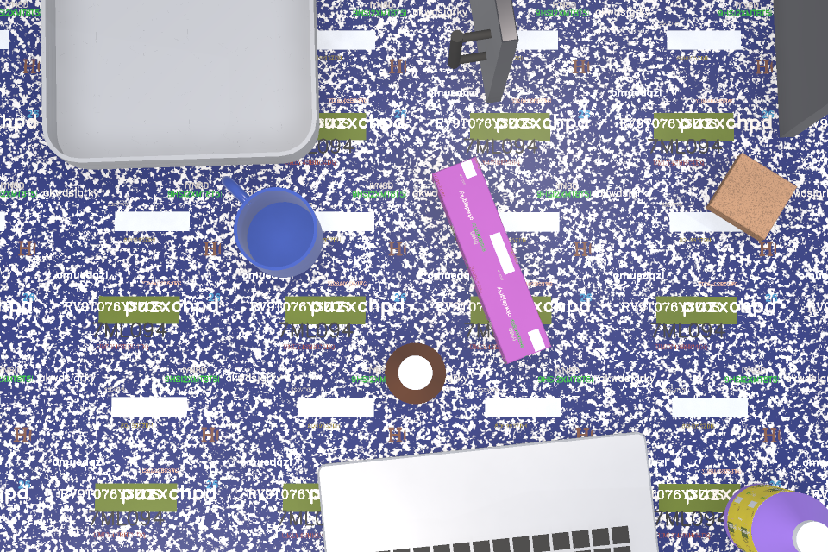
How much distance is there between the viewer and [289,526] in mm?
1368

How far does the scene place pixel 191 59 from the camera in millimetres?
1403

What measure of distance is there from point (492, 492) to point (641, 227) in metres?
0.296

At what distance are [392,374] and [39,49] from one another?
0.489 m

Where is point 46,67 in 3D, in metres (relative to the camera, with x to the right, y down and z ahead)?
(-0.353, -0.200, 1.363)

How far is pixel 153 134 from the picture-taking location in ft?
4.582

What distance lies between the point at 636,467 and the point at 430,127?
38.6cm

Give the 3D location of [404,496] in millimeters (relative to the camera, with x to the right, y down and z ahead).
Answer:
(-9, 211, 1359)

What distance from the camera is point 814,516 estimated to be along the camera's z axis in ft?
3.981

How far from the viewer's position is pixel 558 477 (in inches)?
53.54

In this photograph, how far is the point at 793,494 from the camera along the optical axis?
4.066 feet

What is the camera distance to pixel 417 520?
1.357 m

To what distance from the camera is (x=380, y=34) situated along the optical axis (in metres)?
1.408

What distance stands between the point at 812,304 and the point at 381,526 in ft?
1.542

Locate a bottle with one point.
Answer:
(415, 373)
